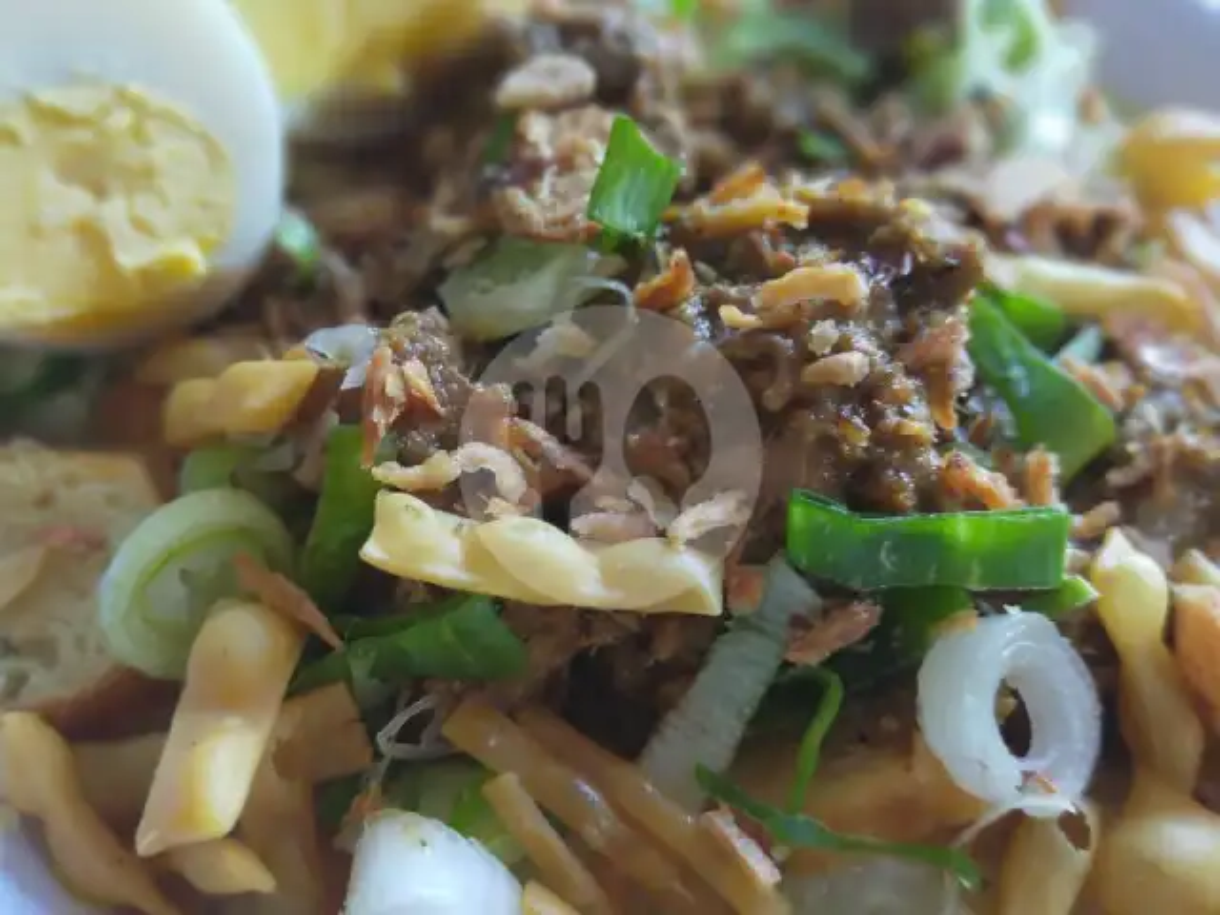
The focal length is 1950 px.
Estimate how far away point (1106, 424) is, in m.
0.154
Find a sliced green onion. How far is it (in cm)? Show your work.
Pixel: (833, 839)
Edges: (704, 790), (978, 877)
Apparent size = √((978 - 704)² + (877 - 790)²) = 287 px
Real size ≈ 2.0 cm
Depth = focal length · real size / apparent size = 1950 · 2.0 / 287 = 13.6 cm
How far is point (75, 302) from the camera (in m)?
0.157
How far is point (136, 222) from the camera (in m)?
0.158
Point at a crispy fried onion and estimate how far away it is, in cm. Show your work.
Pixel: (456, 467)
Edges: (374, 471), (523, 471)
Apparent size = 523 - 374 = 149 px
Real size ≈ 1.0 cm
Depth = focal length · real size / apparent size = 1950 · 1.0 / 149 = 13.1 cm
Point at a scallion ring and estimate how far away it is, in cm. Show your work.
Pixel: (182, 574)
Edges: (111, 652), (254, 498)
Apparent size = √((254 - 111)² + (652 - 498)²) = 210 px
Real size ≈ 1.6 cm
Depth = focal length · real size / apparent size = 1950 · 1.6 / 210 = 14.9 cm
